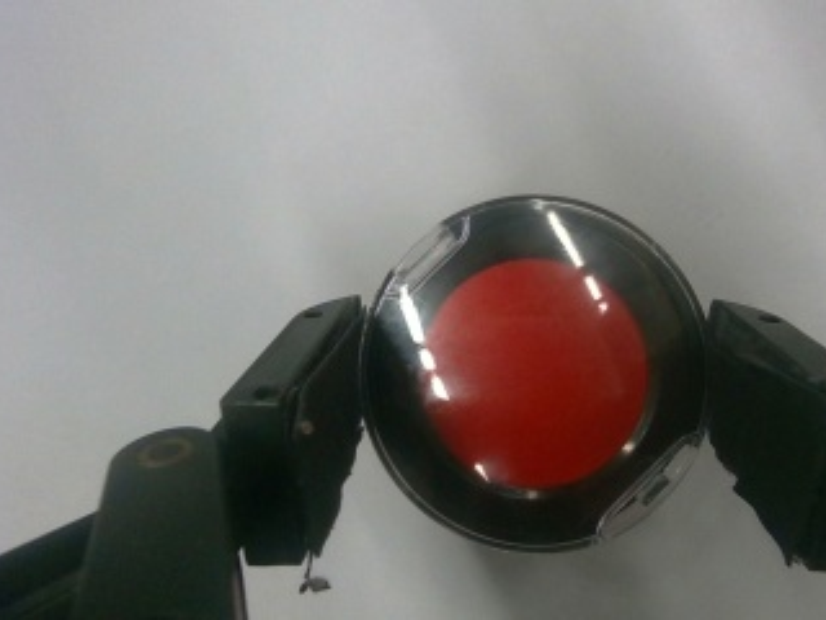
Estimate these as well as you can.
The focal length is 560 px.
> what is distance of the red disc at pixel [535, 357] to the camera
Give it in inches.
3.2 inches from the camera.
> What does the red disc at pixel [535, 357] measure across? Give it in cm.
That'd be about 3.2 centimeters.
